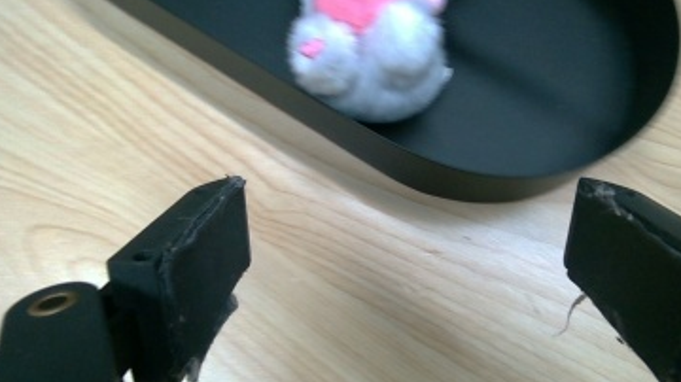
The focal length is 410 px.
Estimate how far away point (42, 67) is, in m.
0.175
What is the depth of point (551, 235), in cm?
16.1
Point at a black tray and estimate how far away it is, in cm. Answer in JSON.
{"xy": [562, 23], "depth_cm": 19.6}
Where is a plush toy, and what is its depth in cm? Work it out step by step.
Pixel: (367, 57)
Endpoints: (288, 40), (441, 40)
Span in pixels = 441 - 288 = 153 px
Real span: about 5.0 cm
Distance from the camera = focal length * real span / span in pixels = 410 * 5.0 / 153 = 13.4 cm
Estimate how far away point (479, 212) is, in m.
0.163
